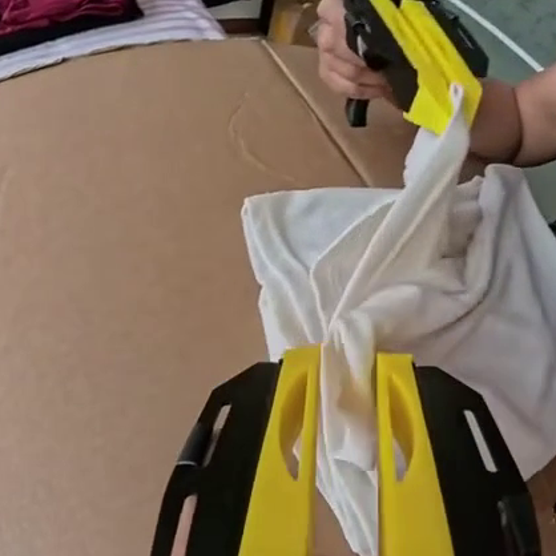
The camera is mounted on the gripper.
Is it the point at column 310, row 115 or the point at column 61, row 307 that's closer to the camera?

The point at column 61, row 307.

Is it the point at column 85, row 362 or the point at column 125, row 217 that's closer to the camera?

The point at column 85, row 362.

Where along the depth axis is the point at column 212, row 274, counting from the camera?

12.6 in.

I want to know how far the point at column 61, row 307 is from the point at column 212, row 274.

5.1 in.

